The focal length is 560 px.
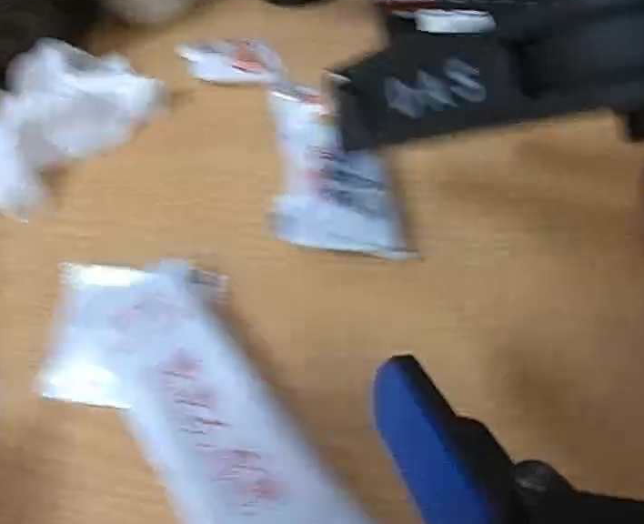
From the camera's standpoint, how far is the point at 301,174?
23.7 centimetres

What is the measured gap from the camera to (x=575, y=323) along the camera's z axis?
0.217 m

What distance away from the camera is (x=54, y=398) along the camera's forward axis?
19.3cm

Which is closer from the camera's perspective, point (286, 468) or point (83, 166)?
point (286, 468)

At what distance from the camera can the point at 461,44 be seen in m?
0.093

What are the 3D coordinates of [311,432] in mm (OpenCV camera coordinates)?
(-2, 59, 190)

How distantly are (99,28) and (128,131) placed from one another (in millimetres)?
162

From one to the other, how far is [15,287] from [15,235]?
36mm

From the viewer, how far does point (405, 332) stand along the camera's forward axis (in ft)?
0.711

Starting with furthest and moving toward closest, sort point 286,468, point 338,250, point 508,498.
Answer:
point 338,250 → point 286,468 → point 508,498

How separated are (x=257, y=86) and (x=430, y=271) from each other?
0.169 metres

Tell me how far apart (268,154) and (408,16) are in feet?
0.473

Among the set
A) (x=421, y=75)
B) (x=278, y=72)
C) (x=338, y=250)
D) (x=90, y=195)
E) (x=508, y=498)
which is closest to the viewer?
(x=508, y=498)

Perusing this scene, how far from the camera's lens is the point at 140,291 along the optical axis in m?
0.225

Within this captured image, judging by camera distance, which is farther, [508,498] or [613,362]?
[613,362]

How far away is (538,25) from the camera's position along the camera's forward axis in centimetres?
8.1

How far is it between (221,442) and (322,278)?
0.270 feet

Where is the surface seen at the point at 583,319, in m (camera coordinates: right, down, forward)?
(0.112, 0.026, 0.218)

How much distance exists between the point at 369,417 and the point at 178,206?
0.138 meters

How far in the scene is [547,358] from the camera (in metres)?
0.207

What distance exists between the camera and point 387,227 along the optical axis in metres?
0.230

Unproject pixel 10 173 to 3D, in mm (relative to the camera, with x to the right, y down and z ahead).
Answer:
(-158, -44, 252)
